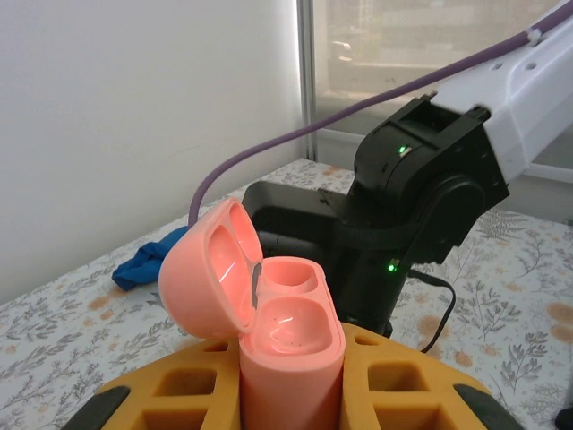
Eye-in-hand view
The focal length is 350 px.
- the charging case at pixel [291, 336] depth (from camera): 7.5cm
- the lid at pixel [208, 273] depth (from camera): 6.1cm
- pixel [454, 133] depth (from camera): 19.3cm
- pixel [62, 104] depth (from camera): 59.1cm
